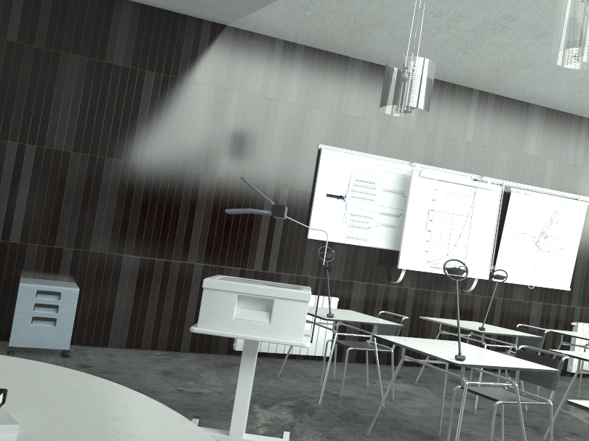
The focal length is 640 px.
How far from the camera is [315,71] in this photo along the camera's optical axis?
267 inches

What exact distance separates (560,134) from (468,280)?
2.22 m

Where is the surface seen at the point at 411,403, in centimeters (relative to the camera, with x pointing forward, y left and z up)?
(533, -96, -152)

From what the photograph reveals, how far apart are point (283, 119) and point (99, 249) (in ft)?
7.37

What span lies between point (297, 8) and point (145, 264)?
9.33 ft

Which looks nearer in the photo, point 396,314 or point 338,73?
point 396,314

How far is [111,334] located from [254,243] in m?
1.63

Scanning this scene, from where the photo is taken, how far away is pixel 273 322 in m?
3.27

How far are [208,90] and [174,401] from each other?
3.19 m

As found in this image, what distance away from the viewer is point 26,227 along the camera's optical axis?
568 centimetres

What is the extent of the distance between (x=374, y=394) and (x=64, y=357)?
8.60 ft

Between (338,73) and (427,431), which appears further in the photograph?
(338,73)

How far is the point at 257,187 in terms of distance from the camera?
6516 mm

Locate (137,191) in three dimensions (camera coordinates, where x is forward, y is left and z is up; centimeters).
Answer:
(606, 149, 27)

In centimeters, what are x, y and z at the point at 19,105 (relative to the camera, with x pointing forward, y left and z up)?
(568, 243, 102)

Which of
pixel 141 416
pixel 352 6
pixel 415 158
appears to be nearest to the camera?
pixel 141 416

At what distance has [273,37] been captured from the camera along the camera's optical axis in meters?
6.63

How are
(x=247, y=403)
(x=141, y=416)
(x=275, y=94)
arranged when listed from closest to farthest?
1. (x=141, y=416)
2. (x=247, y=403)
3. (x=275, y=94)

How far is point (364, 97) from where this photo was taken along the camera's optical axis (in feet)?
23.0

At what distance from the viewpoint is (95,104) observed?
5927 millimetres

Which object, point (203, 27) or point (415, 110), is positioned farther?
point (203, 27)

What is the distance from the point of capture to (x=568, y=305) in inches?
319

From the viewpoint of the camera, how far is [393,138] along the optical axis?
23.4ft
